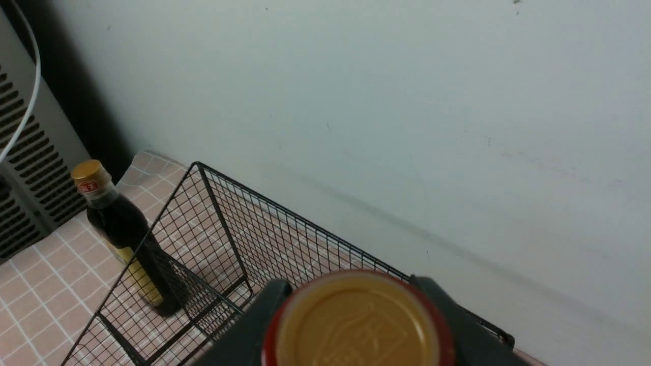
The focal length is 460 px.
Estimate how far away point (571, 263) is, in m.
0.43
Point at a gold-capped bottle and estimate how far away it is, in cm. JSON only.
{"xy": [118, 221], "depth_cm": 56.0}
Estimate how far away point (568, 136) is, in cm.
35.3
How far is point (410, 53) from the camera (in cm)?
40.3
